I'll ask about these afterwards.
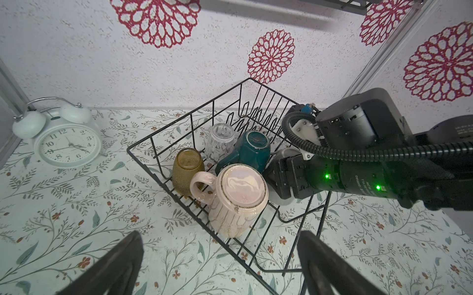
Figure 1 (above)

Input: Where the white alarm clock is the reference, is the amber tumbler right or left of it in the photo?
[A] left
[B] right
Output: B
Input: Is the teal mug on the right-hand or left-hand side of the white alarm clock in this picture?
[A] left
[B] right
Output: B
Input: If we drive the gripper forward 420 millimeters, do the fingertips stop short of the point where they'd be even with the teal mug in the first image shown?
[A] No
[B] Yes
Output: A
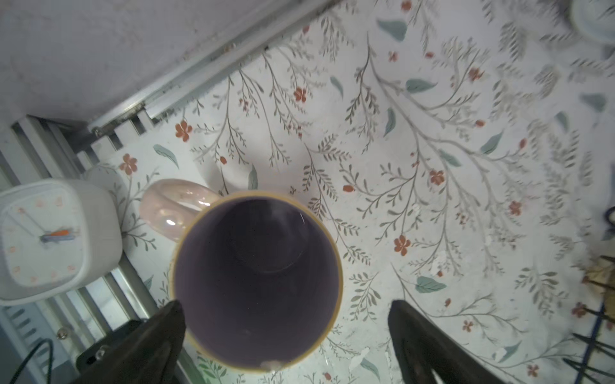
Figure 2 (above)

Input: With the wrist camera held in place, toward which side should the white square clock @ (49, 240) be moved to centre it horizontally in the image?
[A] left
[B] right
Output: B
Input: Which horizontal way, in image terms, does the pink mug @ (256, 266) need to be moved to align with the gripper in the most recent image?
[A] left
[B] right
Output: B
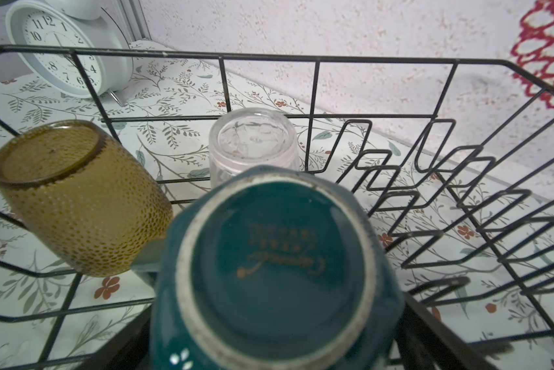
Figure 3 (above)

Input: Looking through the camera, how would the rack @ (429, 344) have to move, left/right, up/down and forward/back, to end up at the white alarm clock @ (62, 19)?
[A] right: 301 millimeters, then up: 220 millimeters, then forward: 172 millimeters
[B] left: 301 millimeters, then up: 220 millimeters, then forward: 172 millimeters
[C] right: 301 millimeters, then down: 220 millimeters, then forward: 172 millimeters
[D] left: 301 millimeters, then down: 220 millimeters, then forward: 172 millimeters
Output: B
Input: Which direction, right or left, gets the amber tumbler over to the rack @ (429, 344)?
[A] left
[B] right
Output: B
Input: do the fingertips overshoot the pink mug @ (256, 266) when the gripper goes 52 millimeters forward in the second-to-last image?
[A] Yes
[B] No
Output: B
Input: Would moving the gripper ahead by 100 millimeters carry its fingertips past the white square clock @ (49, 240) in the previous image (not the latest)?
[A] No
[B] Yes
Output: B
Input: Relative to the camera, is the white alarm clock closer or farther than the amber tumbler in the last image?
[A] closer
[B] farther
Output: B
